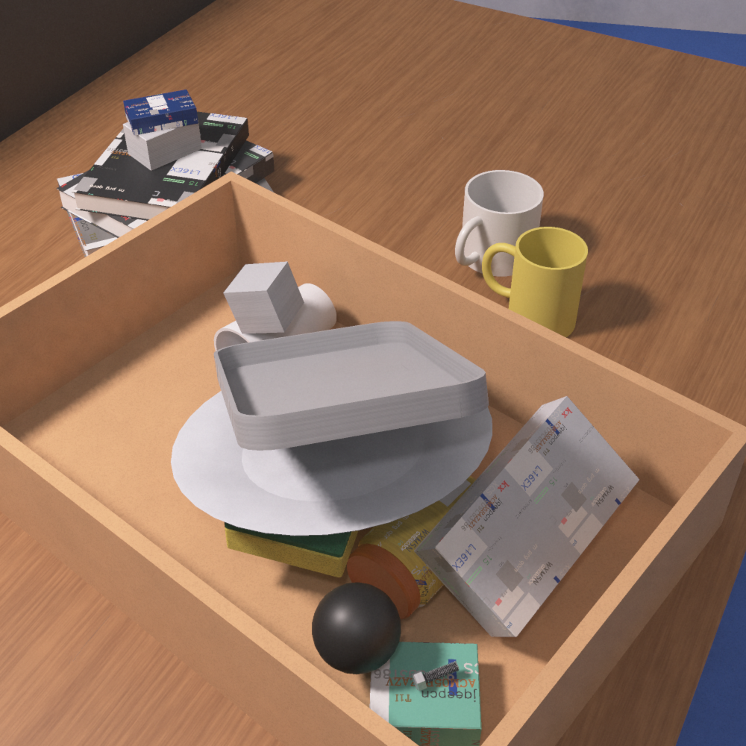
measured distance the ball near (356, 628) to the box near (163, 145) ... 67 cm
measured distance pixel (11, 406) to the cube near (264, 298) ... 27 cm
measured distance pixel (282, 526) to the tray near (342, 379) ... 15 cm
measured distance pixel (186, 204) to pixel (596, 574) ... 55 cm
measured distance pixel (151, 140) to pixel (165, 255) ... 17 cm
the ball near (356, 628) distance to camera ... 76 cm
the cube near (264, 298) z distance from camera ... 97 cm
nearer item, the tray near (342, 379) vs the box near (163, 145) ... the tray
